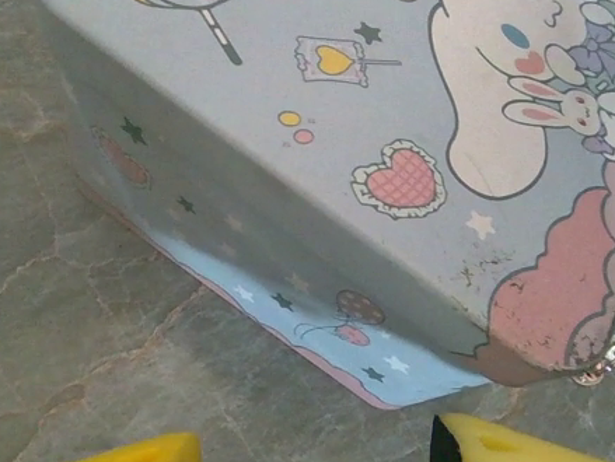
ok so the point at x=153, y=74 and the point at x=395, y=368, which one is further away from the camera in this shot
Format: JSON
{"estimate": "point at x=395, y=368"}
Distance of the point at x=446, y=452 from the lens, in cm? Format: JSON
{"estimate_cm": 8.2}
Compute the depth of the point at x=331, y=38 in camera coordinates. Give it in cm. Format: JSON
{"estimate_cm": 11.1}
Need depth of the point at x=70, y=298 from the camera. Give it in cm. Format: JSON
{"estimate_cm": 14.7}
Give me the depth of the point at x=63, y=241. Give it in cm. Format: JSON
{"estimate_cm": 15.3}
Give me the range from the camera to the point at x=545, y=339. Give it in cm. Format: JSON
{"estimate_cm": 9.4}
